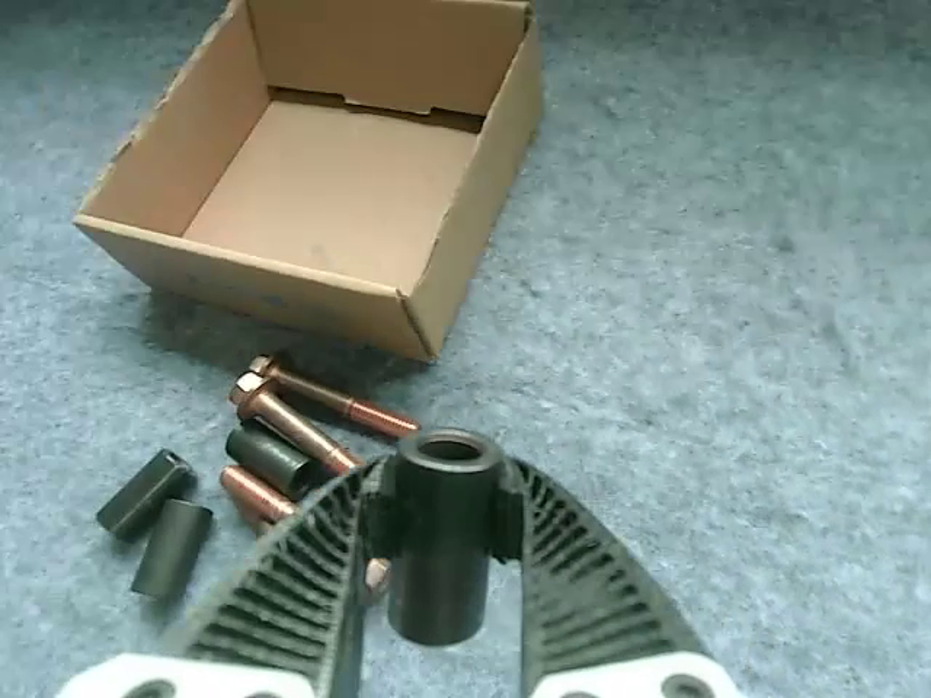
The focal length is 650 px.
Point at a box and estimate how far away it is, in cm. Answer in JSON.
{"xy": [317, 173], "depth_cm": 32.6}
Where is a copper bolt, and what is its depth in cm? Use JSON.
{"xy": [364, 413], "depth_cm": 25.4}
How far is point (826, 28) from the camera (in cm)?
31.8
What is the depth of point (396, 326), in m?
0.243
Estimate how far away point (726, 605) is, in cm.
21.0
